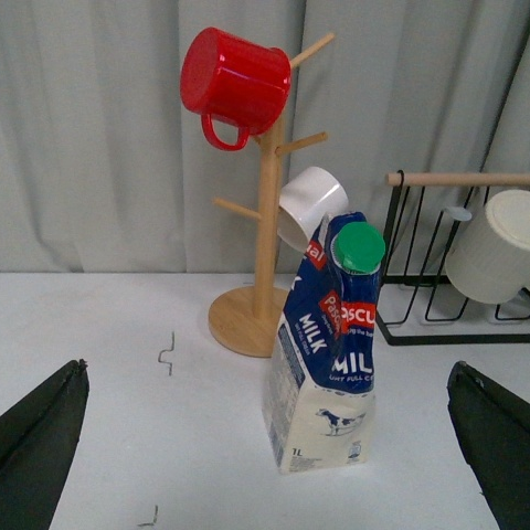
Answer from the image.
Sorting the green cap at column 358, row 245 and the cup by pixel x in ascending order, which comes first, the cup or the green cap at column 358, row 245?
Answer: the cup
In a Cartesian frame with y pointing up over the image, would subtracting the y of the green cap at column 358, row 245 from the y of the cup give a negative or positive number?
Answer: positive
In which direction, rightward or leftward from the camera, would a sideways sweep of the green cap at column 358, row 245 bring it into contact with the cup?
Answer: leftward
